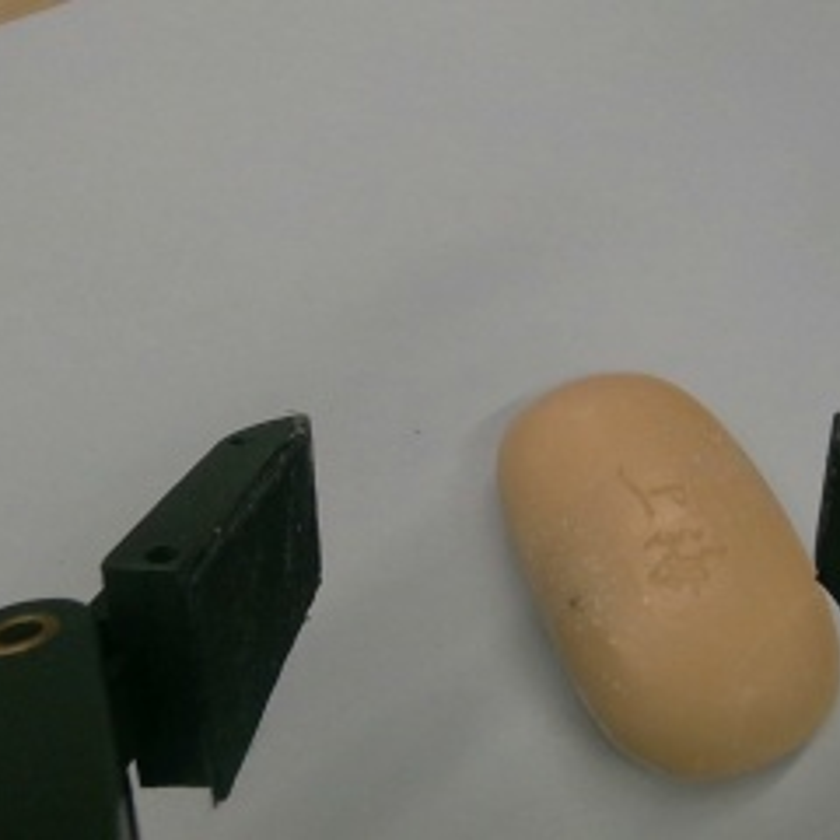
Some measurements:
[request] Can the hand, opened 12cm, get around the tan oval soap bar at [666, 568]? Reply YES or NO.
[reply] YES
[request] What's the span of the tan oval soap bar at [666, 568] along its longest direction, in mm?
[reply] 89mm
